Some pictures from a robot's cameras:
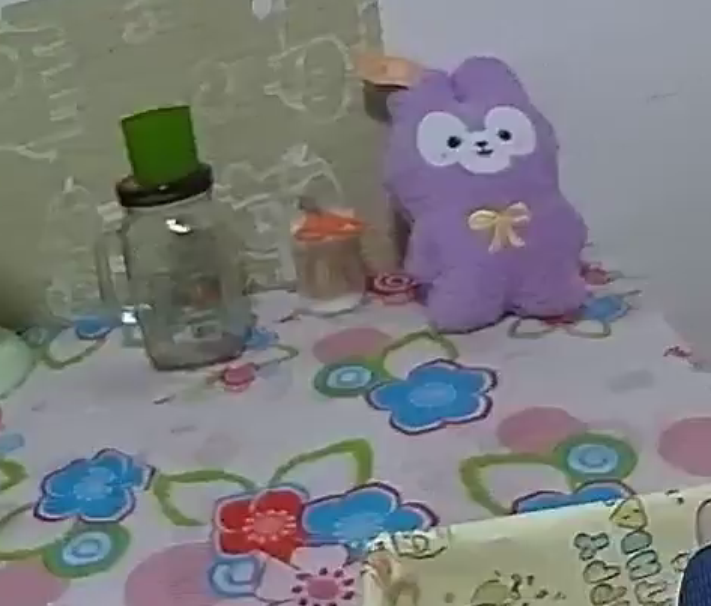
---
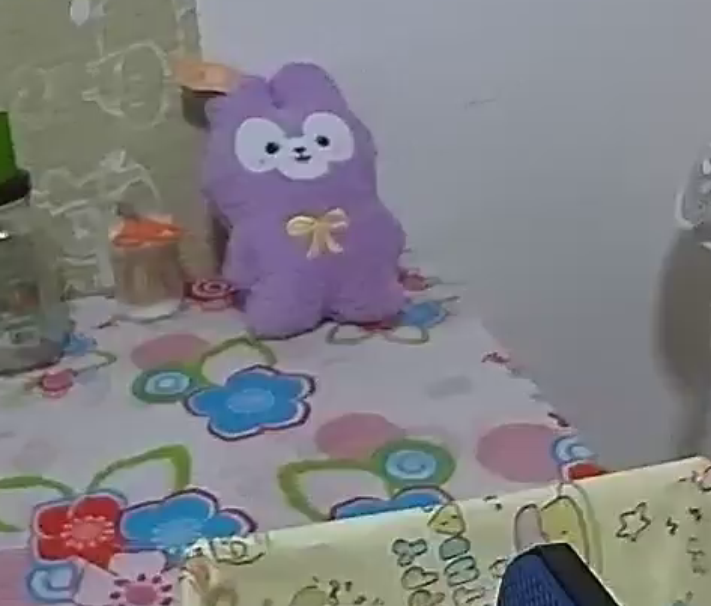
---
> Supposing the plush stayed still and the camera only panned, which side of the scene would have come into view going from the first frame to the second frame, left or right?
Right
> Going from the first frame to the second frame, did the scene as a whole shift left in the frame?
Yes
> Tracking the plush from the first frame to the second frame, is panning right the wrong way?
Yes
